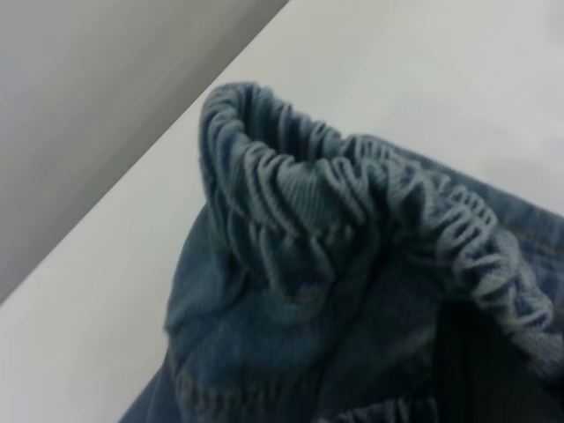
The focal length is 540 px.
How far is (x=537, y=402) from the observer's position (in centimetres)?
8.6

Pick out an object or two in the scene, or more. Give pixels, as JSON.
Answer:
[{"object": "gathered waistband", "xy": [300, 189]}]

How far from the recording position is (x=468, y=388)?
3.49 inches

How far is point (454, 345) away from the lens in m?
0.104

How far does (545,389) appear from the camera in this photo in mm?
89

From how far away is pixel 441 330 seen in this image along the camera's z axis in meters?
0.111

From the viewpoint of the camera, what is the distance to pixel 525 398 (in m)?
0.086

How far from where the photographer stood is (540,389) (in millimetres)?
89
